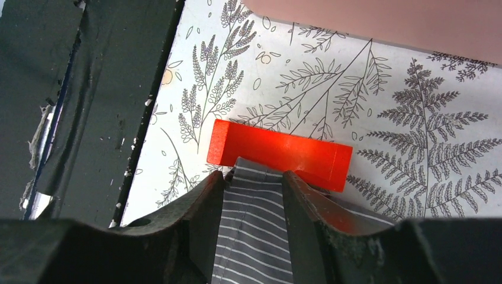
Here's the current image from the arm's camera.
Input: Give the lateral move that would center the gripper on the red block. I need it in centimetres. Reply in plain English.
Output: Estimate: 1.6 cm right.
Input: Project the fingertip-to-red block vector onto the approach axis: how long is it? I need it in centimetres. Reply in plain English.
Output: It's 0.9 cm.
